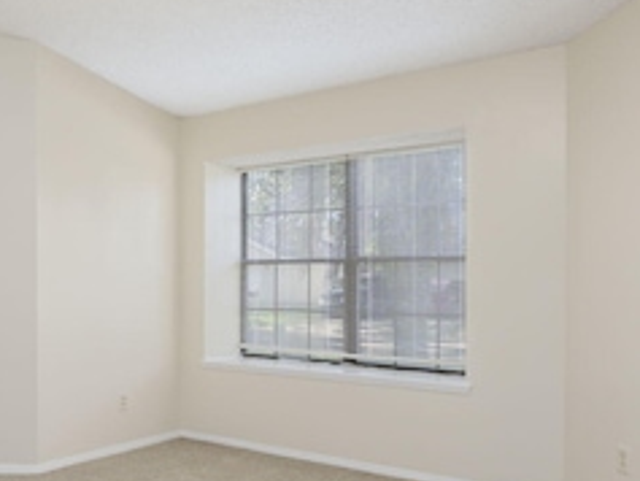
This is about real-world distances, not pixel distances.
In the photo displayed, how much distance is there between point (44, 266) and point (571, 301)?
2.95 m

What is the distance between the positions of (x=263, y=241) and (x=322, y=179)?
0.67 metres

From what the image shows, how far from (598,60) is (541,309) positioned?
1308mm

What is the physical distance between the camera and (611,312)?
12.8 feet

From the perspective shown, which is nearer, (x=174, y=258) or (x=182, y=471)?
(x=182, y=471)

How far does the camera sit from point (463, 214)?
15.3 feet

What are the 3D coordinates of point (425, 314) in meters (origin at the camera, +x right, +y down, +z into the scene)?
(0.59, 0.49, 4.76)

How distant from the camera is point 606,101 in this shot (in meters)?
4.01

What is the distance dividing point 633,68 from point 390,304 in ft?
6.17

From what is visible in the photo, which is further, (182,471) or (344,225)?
(344,225)

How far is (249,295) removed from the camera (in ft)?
18.0

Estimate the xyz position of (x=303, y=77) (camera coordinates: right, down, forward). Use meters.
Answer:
(-0.17, -1.04, 4.63)

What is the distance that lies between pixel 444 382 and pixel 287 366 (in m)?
1.09

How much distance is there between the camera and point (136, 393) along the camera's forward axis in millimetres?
4744

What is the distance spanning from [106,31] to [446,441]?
10.3 feet

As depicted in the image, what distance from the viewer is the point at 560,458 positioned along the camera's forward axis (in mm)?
4199

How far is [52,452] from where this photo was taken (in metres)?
3.93

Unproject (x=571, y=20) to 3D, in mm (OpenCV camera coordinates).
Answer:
(1143, -1083, 4018)

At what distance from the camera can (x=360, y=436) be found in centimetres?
462

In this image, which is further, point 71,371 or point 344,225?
point 344,225

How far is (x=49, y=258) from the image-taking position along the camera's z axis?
402 cm
